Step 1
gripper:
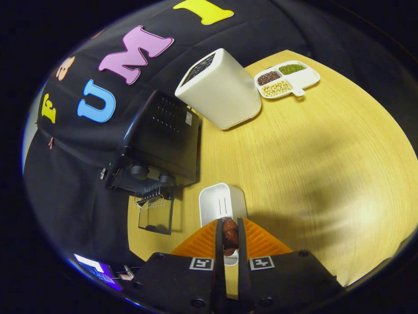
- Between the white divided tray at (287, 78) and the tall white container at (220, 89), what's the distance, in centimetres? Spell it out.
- seventeen centimetres
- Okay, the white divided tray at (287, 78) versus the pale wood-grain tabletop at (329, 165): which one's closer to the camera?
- the pale wood-grain tabletop
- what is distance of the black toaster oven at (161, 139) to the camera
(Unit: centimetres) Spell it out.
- twenty-seven centimetres
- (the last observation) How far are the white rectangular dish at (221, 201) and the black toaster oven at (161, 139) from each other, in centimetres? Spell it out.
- seventeen centimetres
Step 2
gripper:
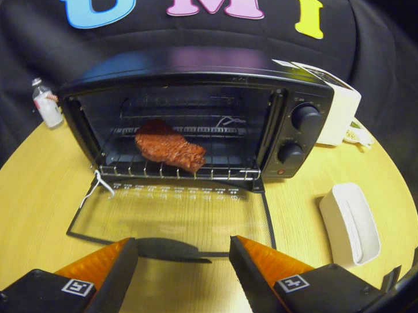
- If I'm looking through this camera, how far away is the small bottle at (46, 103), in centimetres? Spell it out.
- thirty-eight centimetres
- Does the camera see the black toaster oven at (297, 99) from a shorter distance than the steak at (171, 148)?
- yes
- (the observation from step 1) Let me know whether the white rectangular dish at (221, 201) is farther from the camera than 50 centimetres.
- no
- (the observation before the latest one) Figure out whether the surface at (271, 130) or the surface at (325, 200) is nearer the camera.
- the surface at (325, 200)
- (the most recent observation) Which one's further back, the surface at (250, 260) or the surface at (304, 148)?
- the surface at (304, 148)
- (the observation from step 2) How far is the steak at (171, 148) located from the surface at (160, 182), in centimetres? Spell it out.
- nine centimetres
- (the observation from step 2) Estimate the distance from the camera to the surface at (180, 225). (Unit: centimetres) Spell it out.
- twenty-four centimetres
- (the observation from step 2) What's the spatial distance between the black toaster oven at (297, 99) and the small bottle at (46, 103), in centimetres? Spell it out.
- sixty centimetres
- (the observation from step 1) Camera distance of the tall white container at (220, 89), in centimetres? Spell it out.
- twenty-two centimetres
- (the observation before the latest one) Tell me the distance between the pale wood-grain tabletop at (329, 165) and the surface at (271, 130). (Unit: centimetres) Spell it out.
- thirteen centimetres
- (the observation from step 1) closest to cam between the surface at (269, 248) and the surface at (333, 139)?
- the surface at (269, 248)
